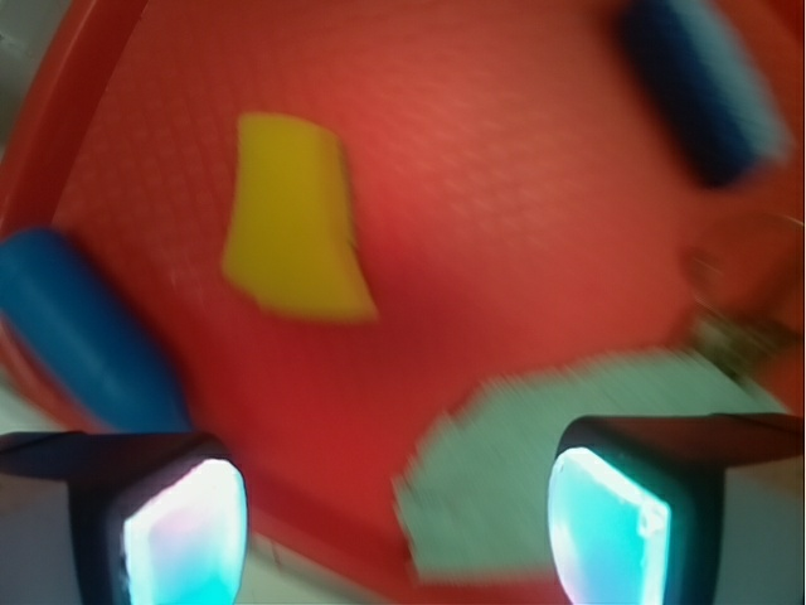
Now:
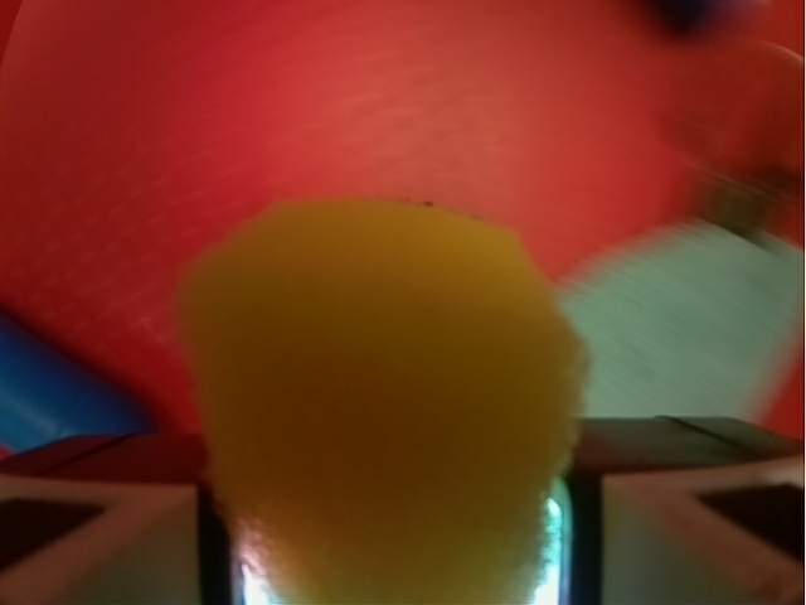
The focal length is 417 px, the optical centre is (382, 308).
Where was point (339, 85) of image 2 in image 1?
[378, 133]
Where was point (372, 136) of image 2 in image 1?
[394, 182]
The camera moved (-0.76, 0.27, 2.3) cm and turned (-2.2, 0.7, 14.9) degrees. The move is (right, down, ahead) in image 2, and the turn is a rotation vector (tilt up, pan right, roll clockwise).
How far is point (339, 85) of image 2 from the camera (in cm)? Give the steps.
Same point in image 1: (378, 133)
Lens distortion: small
With the camera's turn undone = (378, 133) rotated by (2.2, -0.7, -14.9) degrees = (325, 122)
Parallax in y = 122 - 85 = 37 px
Pixels from centre = 122 - 308 = -186 px
Depth = (focal length * move down - pixels from centre * move ahead) / parallax = (417 * 0.27 - (-186) * 2.3) / 37 = (112.59 - (-427.8)) / 37 = 540.39 / 37 = 14.6 cm
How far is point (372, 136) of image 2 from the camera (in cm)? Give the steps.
Same point in image 1: (394, 182)
Lens distortion: small
With the camera's turn undone = (394, 182) rotated by (2.2, -0.7, -14.9) degrees = (354, 166)
Parallax in y = 166 - 136 = 30 px
Pixels from centre = 166 - 308 = -142 px
Depth = (focal length * move down - pixels from centre * move ahead) / parallax = (417 * 0.27 - (-142) * 2.3) / 30 = (112.59 - (-326.6)) / 30 = 439.19 / 30 = 14.6 cm
